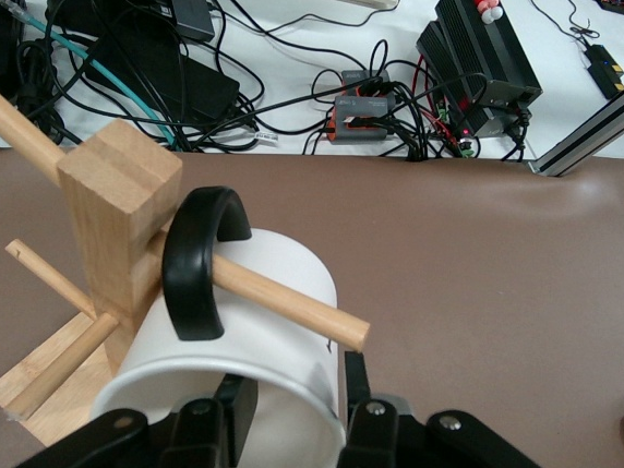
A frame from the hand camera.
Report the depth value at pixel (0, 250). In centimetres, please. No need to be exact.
It's about 42 centimetres away.

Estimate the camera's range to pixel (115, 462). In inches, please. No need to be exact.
4 inches.

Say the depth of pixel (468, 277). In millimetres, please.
The depth is 598 millimetres.

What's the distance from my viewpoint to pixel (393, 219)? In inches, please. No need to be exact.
24 inches, roughly.

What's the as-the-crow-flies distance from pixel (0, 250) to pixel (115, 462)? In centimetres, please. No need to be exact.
~41 centimetres

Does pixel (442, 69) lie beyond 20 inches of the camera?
Yes.

